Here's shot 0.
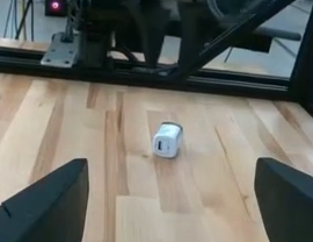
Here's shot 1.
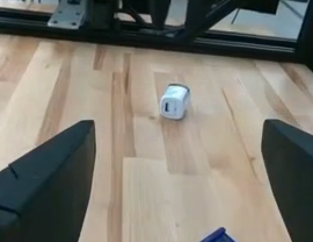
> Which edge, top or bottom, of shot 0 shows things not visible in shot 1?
top
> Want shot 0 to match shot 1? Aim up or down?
down
